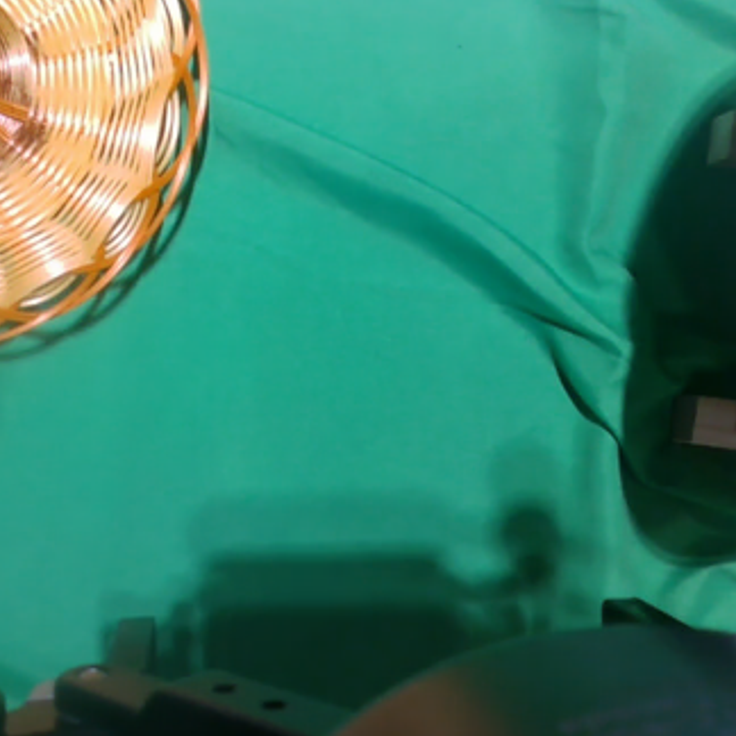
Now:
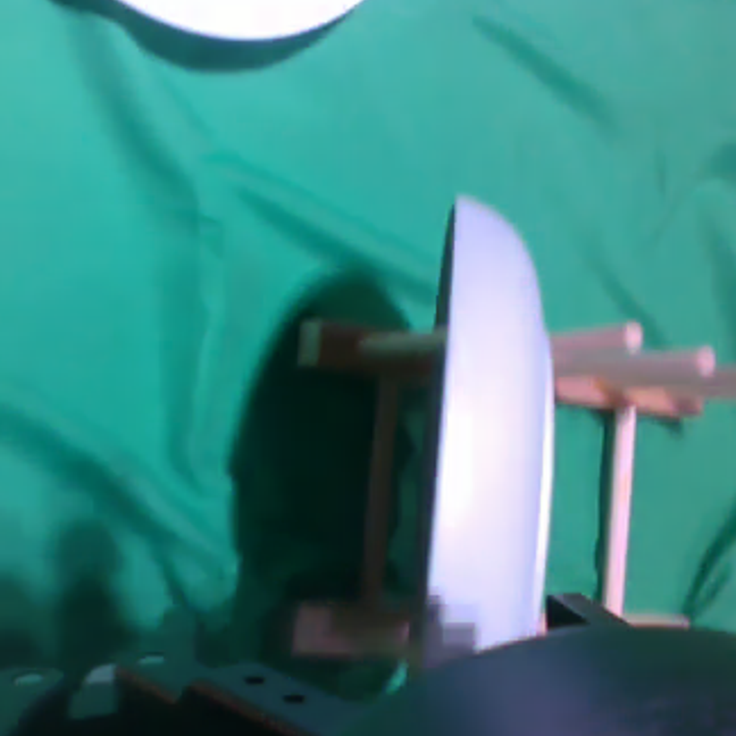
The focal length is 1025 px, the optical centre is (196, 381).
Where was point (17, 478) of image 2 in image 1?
[411, 265]
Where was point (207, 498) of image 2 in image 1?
[603, 287]
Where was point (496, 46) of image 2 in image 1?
out of view
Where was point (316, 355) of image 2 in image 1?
[728, 149]
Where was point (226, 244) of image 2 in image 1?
[629, 37]
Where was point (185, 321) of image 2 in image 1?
[582, 117]
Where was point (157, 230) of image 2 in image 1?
[555, 28]
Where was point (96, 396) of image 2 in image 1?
[489, 191]
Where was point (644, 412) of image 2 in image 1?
out of view
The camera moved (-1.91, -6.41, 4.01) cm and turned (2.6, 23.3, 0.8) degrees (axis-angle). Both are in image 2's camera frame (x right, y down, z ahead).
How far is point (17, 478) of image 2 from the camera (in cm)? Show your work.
In image 1: (411, 265)
Lens distortion: small
With the camera's turn undone = (411, 265) rotated by (-2.6, -23.3, -0.8) degrees = (-13, 313)
Shift in y = 313 − 478 = -165 px
Pixels from centre = 313 − 381 = -68 px
Depth = (focal length × move down − pixels from centre × move ahead) / shift = (1025 × (-6.41) − (-68) × 4.01) / (-165) = (-6570.25 − (-272.68)) / (-165) = -6297.57 / (-165) = 38.2 cm
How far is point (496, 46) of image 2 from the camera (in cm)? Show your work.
In image 1: out of view, so can't triangulate
Depth ≈ 47.5 cm
